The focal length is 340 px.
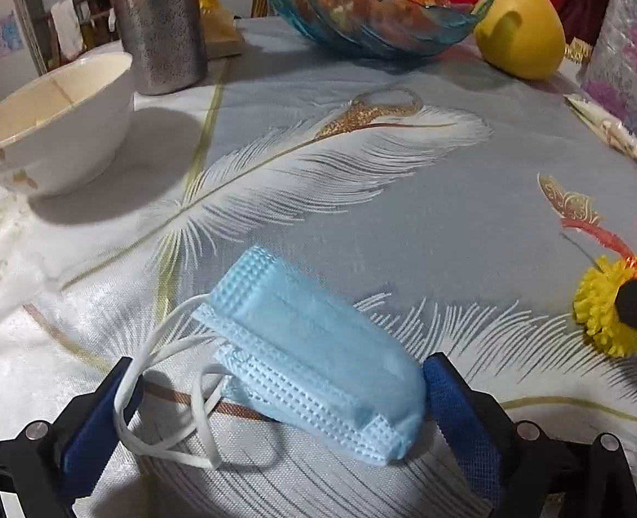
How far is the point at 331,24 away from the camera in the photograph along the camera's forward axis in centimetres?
24.9

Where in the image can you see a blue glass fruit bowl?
[358, 5]

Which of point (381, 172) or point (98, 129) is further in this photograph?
point (381, 172)

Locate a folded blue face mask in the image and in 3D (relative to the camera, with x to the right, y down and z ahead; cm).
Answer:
(309, 352), at (-0.2, 2.7, 9.6)

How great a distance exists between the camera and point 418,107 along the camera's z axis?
0.23m

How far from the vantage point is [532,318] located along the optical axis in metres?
0.13

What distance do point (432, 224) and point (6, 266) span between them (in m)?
0.22

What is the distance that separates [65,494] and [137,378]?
4.9 centimetres

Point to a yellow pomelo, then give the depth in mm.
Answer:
[521,30], 258 mm

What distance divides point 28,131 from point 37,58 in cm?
211.6

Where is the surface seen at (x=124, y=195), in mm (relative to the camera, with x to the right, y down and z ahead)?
(-98, -33, 151)

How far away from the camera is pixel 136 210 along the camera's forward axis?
0.475 feet

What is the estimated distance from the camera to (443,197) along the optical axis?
170 mm

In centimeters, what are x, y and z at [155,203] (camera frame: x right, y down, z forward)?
(-7.7, -2.7, 14.8)

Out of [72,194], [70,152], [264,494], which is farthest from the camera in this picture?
[72,194]

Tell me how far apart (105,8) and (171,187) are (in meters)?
1.82

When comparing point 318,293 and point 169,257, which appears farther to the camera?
point 169,257

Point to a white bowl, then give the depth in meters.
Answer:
(55,126), 0.110 meters

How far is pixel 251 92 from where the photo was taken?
0.745 ft

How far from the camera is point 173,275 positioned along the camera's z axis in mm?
123

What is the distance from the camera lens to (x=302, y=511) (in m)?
0.08
